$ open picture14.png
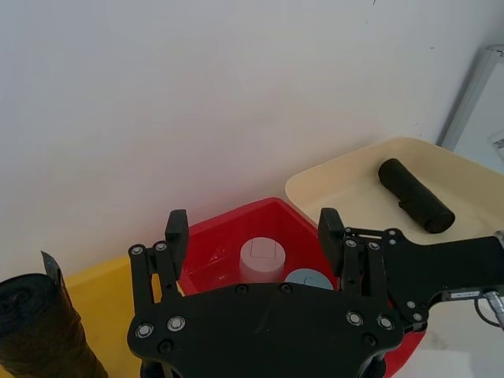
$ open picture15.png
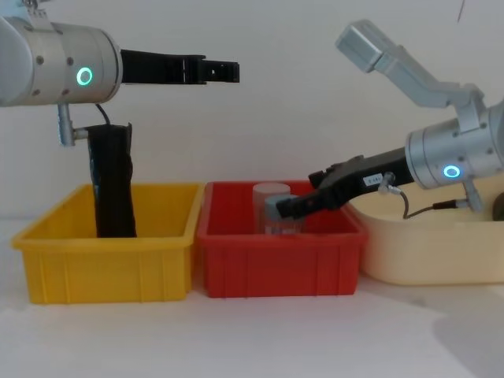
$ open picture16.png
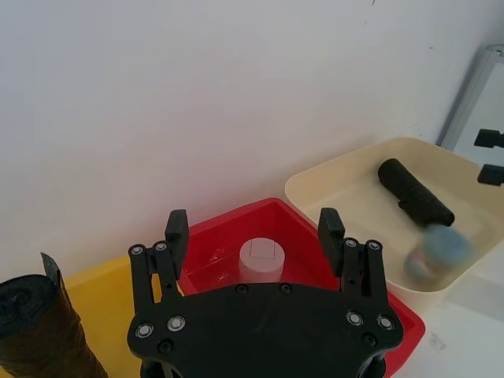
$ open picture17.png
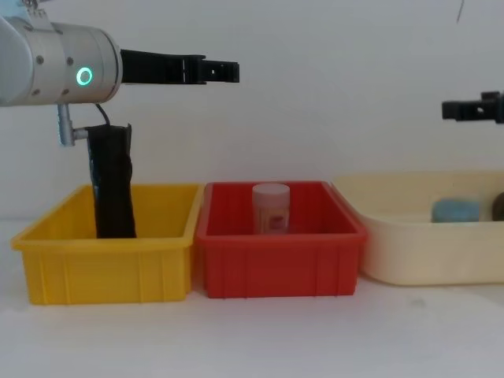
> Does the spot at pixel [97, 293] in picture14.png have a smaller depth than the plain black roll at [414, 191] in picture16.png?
Yes
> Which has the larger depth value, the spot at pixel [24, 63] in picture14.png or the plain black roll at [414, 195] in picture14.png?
plain black roll at [414, 195] in picture14.png
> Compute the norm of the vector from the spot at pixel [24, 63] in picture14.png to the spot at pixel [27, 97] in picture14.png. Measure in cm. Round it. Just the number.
3
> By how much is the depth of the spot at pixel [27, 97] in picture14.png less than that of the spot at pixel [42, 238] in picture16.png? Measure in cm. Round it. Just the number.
7
